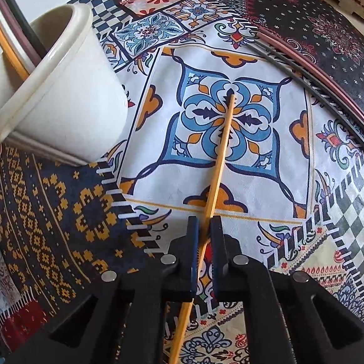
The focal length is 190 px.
Prompt: From where this photo was taken, how far away is the surface at (156, 253)? Tell me briefly.
Response: The scene depth at the surface at (156, 253) is 12.8 cm.

Prompt: The patterned cloth @ (237, 66) or the cream cup @ (57, 103), which one's closer? Answer in a sentence.
Response: From the camera's viewpoint, the closer of the cream cup @ (57, 103) and the patterned cloth @ (237, 66) is the cream cup.

Prompt: If you stretched a string from the surface at (166, 122) straight to the cream cup @ (57, 103), how long would it be? Answer in a sentence.
Response: The 3D distance between the surface at (166, 122) and the cream cup @ (57, 103) comes to 8.5 cm.

Prompt: Determine whether the yellow chopstick @ (221, 151) is positioned at a distance of less than 7.5 cm from the camera. Return a boolean.
Response: false

Prompt: Check if the surface at (112, 107) is closer to camera than the surface at (166, 122). Return a boolean.
Response: true

Prompt: Distance, the yellow chopstick @ (221, 151) to the patterned cloth @ (237, 66)? Answer in a sentence.
Response: The 3D distance between the yellow chopstick @ (221, 151) and the patterned cloth @ (237, 66) comes to 8.4 cm.

